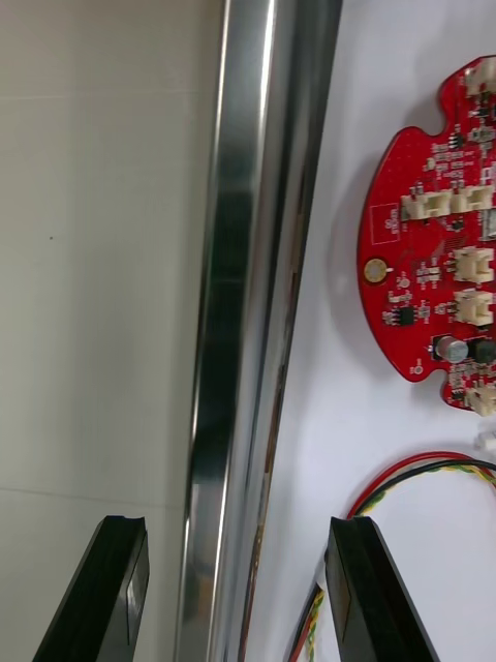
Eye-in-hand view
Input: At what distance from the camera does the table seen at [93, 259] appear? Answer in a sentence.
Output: From the lens, the table seen at [93, 259] is about 0.12m away.
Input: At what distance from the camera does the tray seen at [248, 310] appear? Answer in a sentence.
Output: From the lens, the tray seen at [248, 310] is about 0.09m away.
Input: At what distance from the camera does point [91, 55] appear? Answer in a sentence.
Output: From the lens, point [91, 55] is about 0.11m away.
